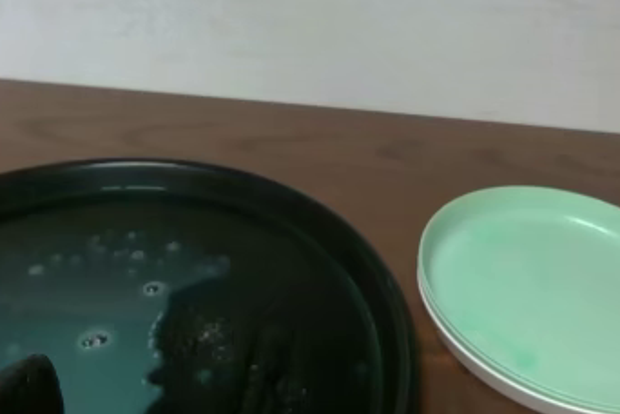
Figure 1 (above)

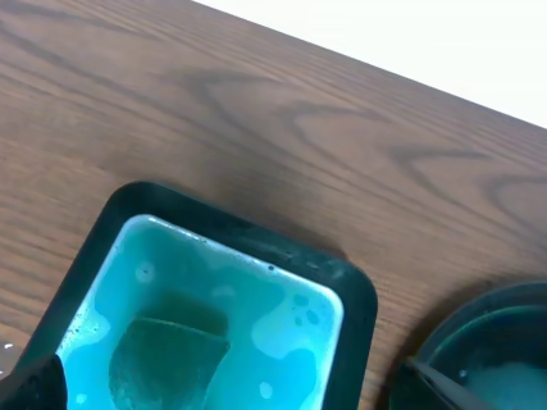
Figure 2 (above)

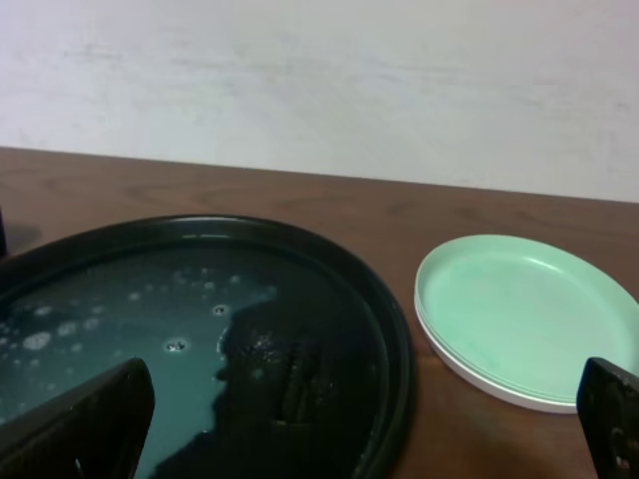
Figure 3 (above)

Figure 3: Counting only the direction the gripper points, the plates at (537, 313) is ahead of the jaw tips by 243 millimetres.
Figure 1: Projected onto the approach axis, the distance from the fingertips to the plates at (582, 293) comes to 243 millimetres.
